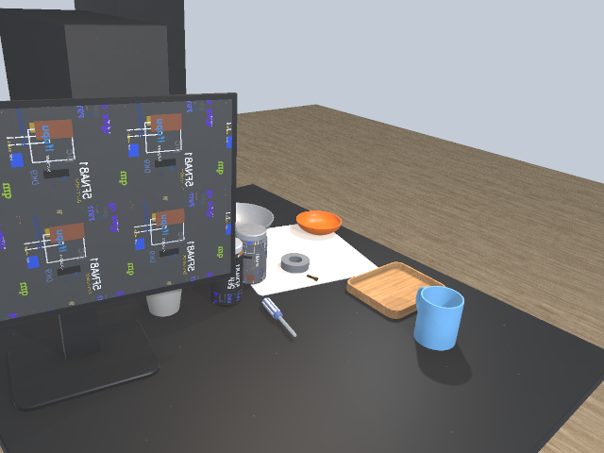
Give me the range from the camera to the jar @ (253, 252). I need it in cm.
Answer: 112.6 cm
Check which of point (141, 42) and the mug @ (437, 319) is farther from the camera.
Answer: point (141, 42)
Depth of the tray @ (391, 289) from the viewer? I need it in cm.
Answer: 118.3 cm
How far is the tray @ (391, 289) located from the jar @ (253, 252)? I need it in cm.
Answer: 31.7 cm
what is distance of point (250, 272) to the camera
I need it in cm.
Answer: 114.5 cm
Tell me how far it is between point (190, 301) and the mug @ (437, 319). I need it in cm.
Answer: 49.0 cm
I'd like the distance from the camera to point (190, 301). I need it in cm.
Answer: 109.2 cm
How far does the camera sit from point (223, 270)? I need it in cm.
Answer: 96.4 cm
